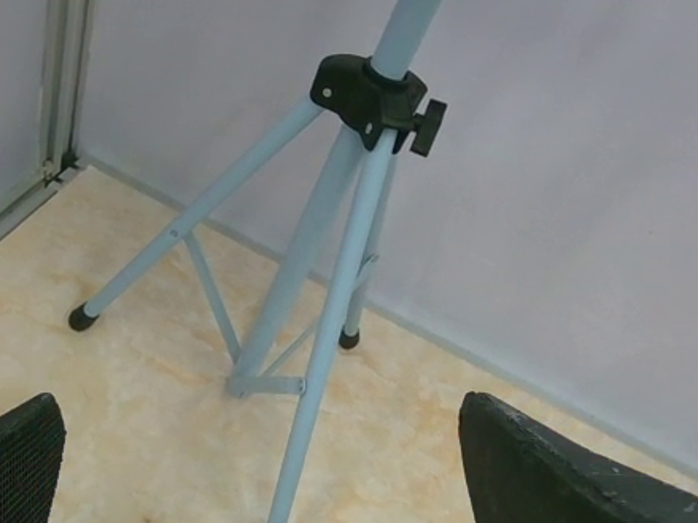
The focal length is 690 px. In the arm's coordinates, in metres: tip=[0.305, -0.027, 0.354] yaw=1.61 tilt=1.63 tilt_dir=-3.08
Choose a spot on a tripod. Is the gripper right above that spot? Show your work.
Tripod: pixel (344, 290)
Spot straight below the gripper: below the image
Error right in the image ≈ 0.088 m
Error up in the image ≈ 0.187 m
Image right, in the arm's axes = (cos(yaw), sin(yaw)) = (cos(1.61), sin(1.61)) = (-0.039, 0.999)
Image up, in the arm's axes = (-sin(yaw), cos(yaw)) = (-0.999, -0.039)
Move = error right × image right + error up × image up = 0.088 × (-0.039, 0.999) + 0.187 × (-0.999, -0.039) = (-0.190, 0.081) m
Goal = tip + move = (0.305, -0.027) + (-0.190, 0.081) = (0.115, 0.054) m
Distance to move = √((-0.190)² + 0.081²) = 0.207 m
Lined up (within 0.02 m)? 0.207 ≥ 0.02, so no
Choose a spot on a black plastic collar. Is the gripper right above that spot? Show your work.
Black plastic collar: pixel (379, 99)
Spot straight below the gripper: below the image
Error right in the image ≈ 0.071 m
Error up in the image ≈ 0.227 m
Image right, in the arm's axes = (cos(yaw), sin(yaw)) = (cos(1.61), sin(1.61)) = (-0.039, 0.999)
Image up, in the arm's axes = (-sin(yaw), cos(yaw)) = (-0.999, -0.039)
Move = error right × image right + error up × image up = 0.071 × (-0.039, 0.999) + 0.227 × (-0.999, -0.039) = (-0.230, 0.062) m
Goal = tip + move = (0.305, -0.027) + (-0.230, 0.062) = (0.075, 0.035) m
Distance to move = √((-0.230)² + 0.062²) = 0.238 m
Lined up (within 0.02 m)? 0.238 ≥ 0.02, so no
